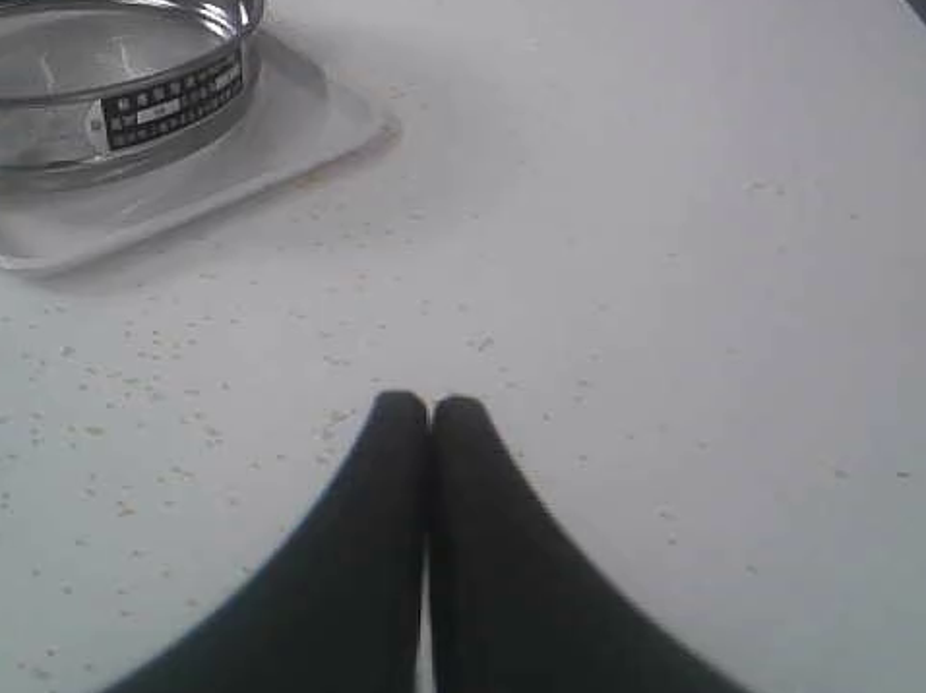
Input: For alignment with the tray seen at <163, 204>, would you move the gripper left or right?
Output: Left.
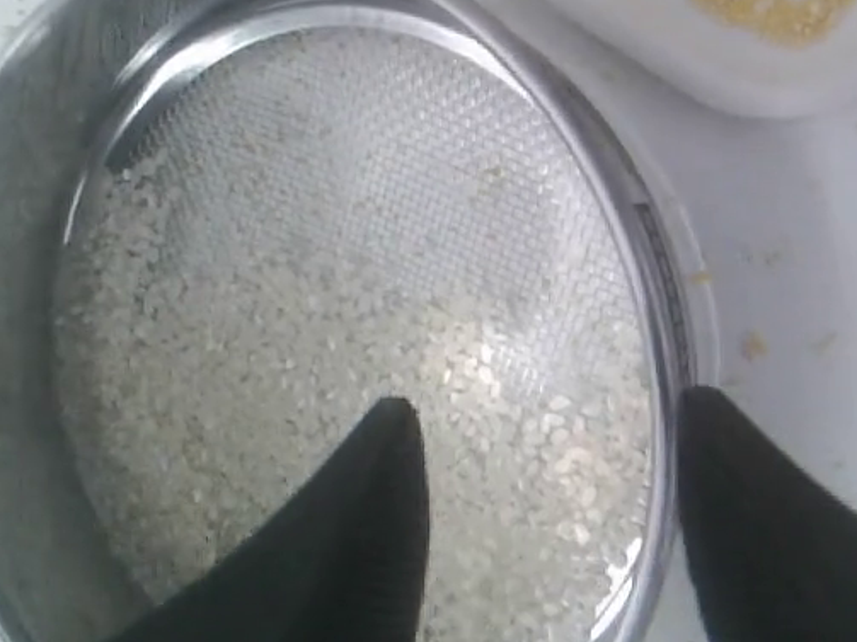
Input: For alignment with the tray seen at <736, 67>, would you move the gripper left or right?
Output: Right.
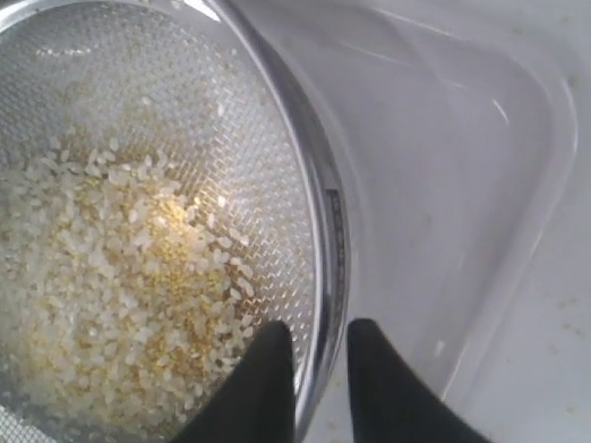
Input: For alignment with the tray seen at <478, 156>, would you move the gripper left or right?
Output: Right.
